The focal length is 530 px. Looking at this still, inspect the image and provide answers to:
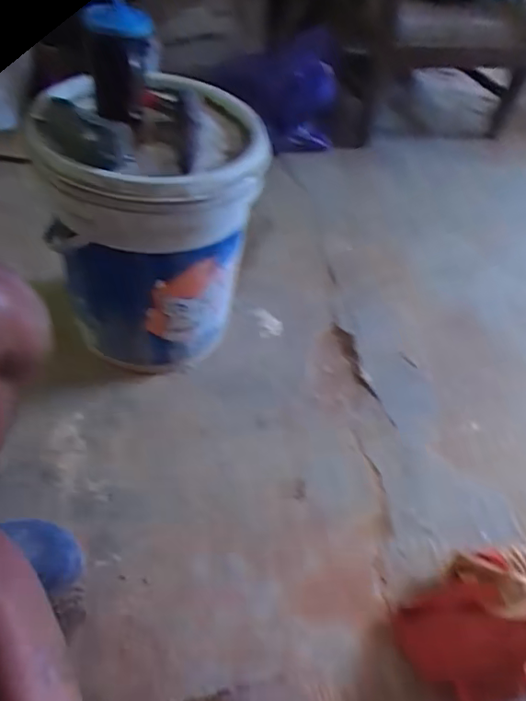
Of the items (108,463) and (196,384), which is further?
(196,384)

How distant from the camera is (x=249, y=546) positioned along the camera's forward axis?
72.1cm

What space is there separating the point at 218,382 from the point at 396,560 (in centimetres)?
38.8

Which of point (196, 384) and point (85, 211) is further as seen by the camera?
point (196, 384)

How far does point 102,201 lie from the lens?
2.067 ft

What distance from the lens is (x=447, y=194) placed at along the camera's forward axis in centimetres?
131.5

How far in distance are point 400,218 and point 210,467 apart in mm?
815

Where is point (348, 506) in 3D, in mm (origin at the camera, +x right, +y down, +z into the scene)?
(128, 231, 781)

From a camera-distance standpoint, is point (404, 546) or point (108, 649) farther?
point (404, 546)

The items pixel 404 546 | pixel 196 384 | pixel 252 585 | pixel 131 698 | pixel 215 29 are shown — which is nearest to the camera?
pixel 131 698

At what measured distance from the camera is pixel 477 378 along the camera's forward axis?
3.109 ft

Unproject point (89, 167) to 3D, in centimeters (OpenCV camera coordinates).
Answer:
(-20.2, -21.3, 61.4)

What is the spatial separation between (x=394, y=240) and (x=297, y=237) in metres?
0.230

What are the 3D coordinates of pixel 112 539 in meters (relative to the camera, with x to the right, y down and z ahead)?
(-0.199, 0.250, 0.697)

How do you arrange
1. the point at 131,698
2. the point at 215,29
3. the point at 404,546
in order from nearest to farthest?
the point at 131,698, the point at 404,546, the point at 215,29

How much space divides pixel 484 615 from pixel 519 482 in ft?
0.913

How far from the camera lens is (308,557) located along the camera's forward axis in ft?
2.365

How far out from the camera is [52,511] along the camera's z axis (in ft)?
2.327

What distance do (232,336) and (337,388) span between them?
0.691 ft

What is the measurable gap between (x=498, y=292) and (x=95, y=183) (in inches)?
33.18

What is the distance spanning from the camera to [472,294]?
1.099m

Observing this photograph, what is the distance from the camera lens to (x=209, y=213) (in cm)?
66.1

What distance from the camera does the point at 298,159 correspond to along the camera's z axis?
4.726 ft
